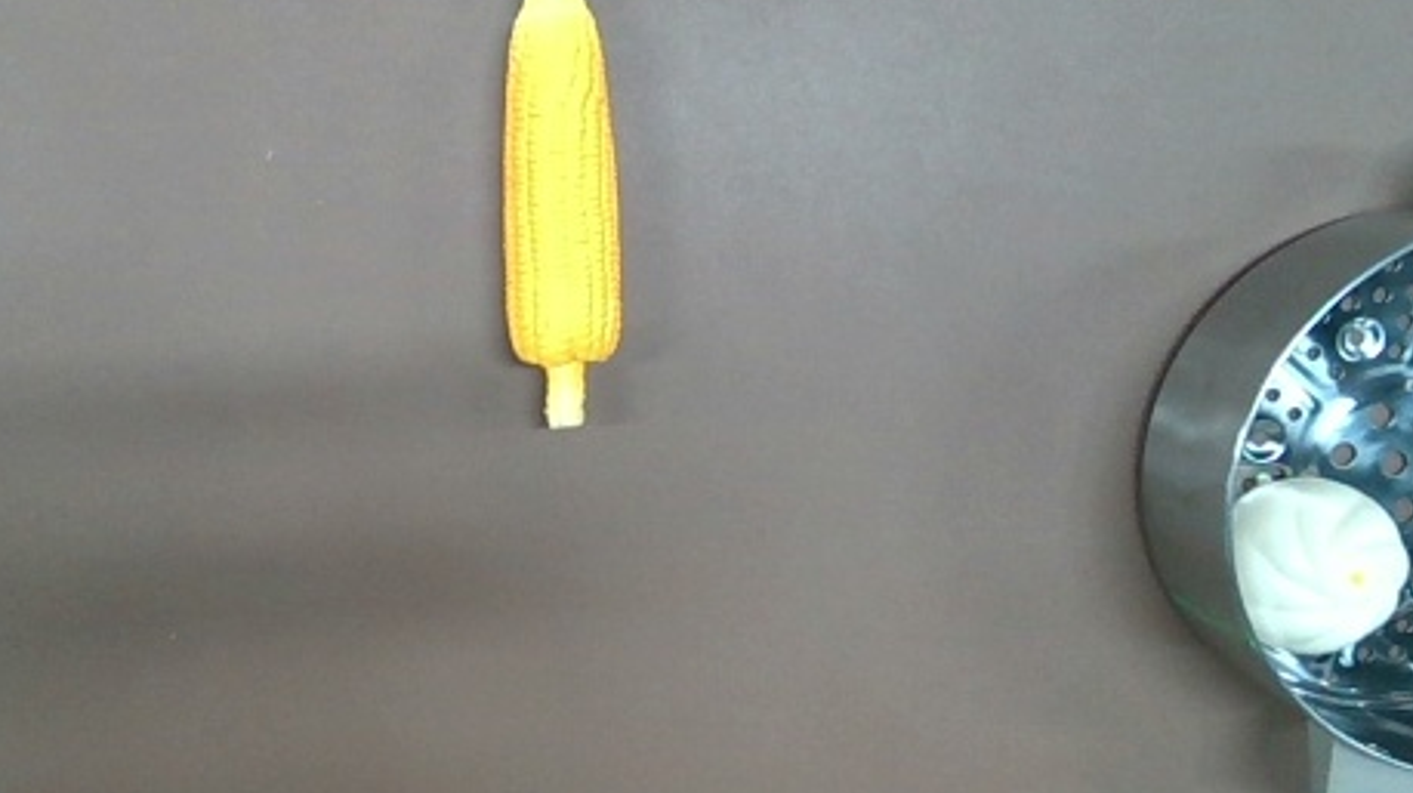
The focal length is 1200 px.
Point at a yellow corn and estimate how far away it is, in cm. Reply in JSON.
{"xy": [563, 199], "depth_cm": 50.8}
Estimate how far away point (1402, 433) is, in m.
0.549
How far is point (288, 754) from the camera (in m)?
0.599
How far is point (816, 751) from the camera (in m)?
0.587
